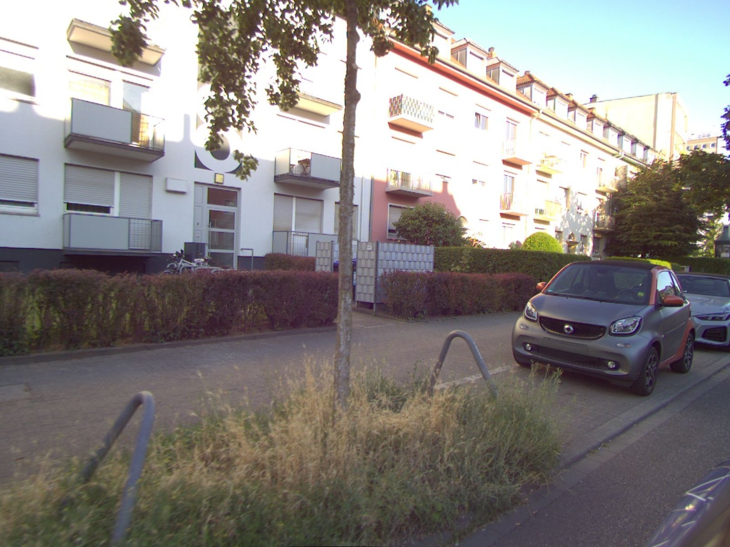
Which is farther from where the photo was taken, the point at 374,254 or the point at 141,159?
the point at 141,159

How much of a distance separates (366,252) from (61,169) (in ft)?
27.5

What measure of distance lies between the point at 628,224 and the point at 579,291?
112 feet

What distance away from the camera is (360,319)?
31.7 feet

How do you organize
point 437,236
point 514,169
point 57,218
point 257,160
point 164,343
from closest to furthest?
point 257,160 → point 164,343 → point 57,218 → point 437,236 → point 514,169

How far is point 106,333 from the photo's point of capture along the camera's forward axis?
19.1 feet

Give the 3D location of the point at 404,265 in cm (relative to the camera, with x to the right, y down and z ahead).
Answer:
(99, -18, 1141)

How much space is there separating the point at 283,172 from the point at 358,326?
27.7 ft

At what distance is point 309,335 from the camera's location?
7.70m

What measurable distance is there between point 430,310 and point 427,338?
2.97 m

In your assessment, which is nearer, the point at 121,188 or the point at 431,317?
the point at 431,317

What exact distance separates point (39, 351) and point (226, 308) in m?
2.46

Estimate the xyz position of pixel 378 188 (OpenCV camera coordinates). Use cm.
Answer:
(59, -357, 1962)

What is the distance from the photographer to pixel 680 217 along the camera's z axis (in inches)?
1328

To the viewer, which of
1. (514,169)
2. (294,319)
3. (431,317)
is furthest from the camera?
(514,169)

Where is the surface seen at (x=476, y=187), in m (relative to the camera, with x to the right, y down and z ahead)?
(5.93, -4.44, 24.59)

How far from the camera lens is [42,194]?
1126cm

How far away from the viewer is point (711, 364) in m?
7.37

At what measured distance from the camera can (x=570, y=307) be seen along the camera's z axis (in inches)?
235

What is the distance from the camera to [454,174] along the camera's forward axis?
2343 cm

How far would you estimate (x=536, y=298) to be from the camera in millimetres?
6486

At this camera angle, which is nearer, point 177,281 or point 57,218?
point 177,281

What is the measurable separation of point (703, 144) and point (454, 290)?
31.5ft
